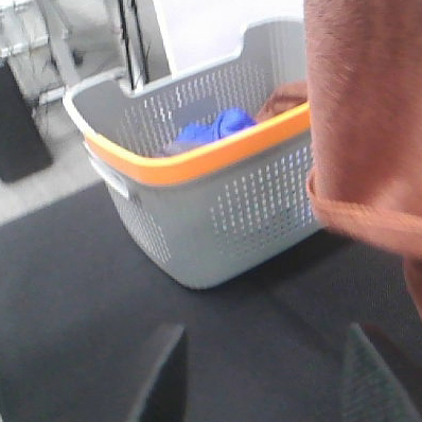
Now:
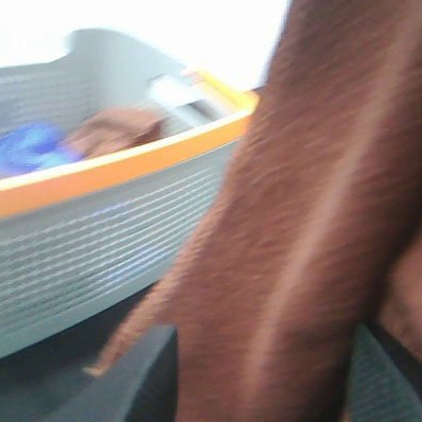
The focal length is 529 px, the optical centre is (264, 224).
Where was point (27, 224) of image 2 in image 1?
[244, 167]
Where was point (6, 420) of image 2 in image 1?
[252, 315]
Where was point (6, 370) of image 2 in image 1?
[245, 285]
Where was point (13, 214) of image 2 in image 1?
[235, 160]
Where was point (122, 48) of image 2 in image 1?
[284, 31]
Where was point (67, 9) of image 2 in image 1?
[235, 15]
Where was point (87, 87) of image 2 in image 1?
[262, 70]
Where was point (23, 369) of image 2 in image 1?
[256, 283]
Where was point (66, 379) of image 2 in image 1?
[287, 287]
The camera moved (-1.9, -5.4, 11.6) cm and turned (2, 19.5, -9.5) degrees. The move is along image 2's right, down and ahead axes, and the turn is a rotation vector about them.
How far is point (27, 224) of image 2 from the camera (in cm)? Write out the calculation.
Same point in image 1: (244, 167)
Lens distortion: small
Without the rotation = (244, 167) rotated by (-2, -19.5, 9.5) degrees = (64, 164)
Shift in y = 164 − 224 = -60 px
Pixels from centre = 164 − 224 = -60 px
Depth = (focal length × move down − pixels from centre × move ahead) ÷ shift = (529 × (-5.4) − (-60) × 11.6) ÷ (-60) = (-2856.6 − (-696)) ÷ (-60) = -2160.6 ÷ (-60) = 36.0 cm
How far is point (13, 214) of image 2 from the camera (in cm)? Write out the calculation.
Same point in image 1: (235, 160)
Lens distortion: small
Without the rotation = (235, 160) rotated by (-2, -19.5, 9.5) degrees = (56, 155)
Shift in y = 155 − 214 = -59 px
Pixels from centre = 155 − 224 = -69 px
Depth = (focal length × move down − pixels from centre × move ahead) ÷ shift = (529 × (-5.4) − (-69) × 11.6) ÷ (-59) = (-2856.6 − (-800.4)) ÷ (-59) = -2056.2 ÷ (-59) = 34.9 cm
